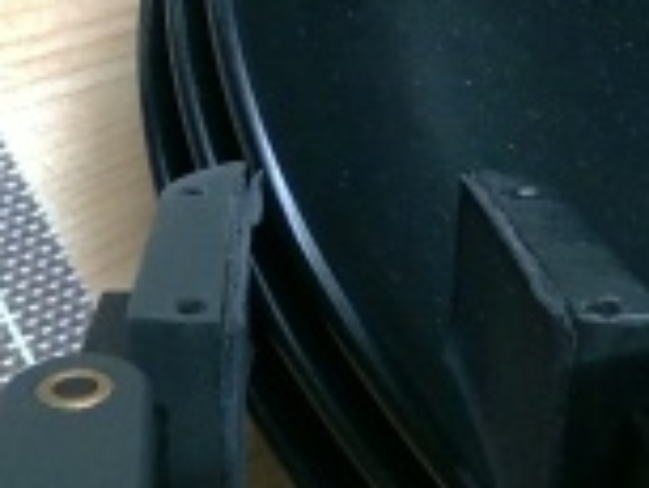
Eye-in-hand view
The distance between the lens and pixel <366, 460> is 9cm.
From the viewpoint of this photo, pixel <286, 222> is 10cm away.
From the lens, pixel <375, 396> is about 9cm away.
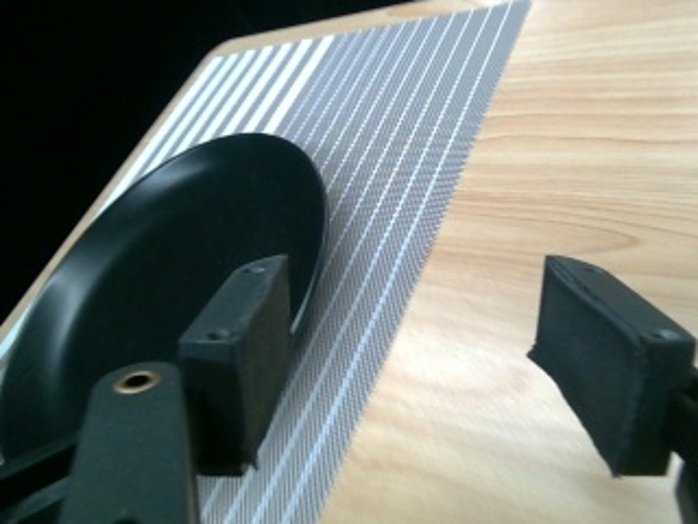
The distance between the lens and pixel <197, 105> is 41cm.
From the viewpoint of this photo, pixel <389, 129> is 27cm away.
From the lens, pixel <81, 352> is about 28cm away.
